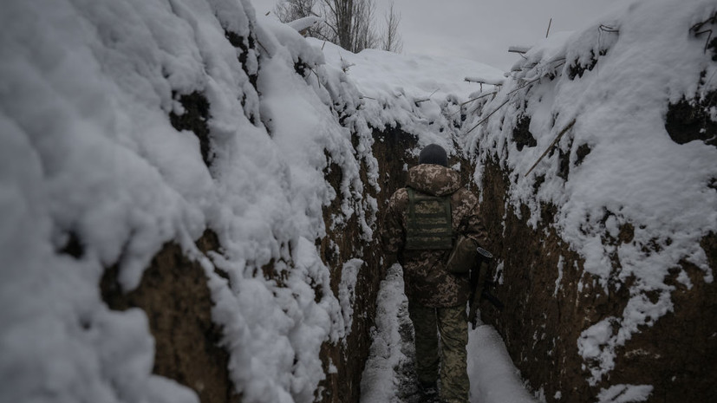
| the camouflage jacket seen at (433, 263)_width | 0.7 m. |
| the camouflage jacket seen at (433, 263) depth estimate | 2.5 m. |
